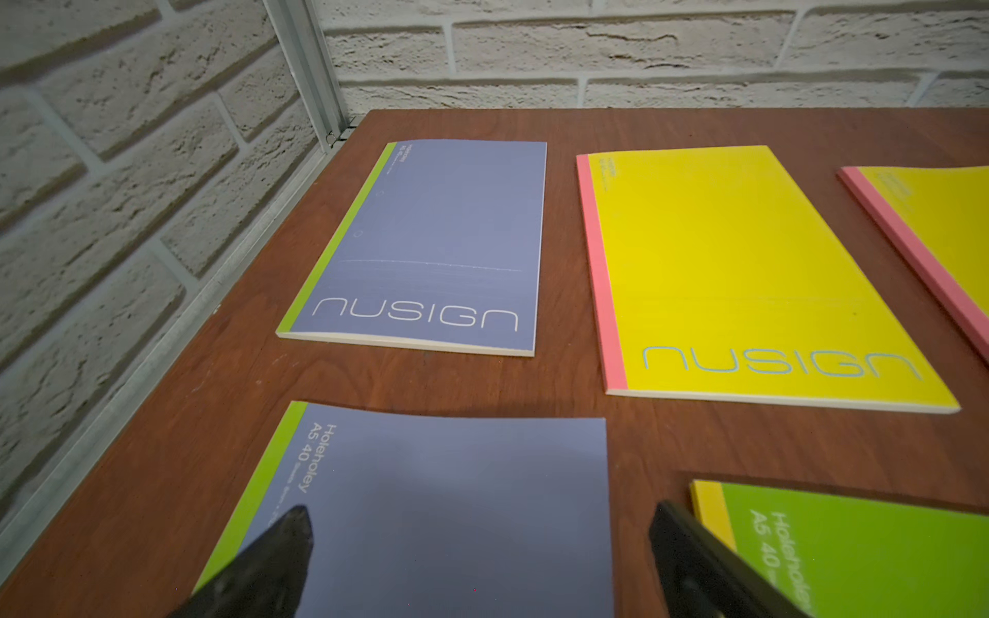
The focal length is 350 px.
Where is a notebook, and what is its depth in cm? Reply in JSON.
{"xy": [455, 509], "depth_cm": 14.2}
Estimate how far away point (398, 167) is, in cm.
31.2
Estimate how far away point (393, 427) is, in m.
0.167
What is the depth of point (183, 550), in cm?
14.5
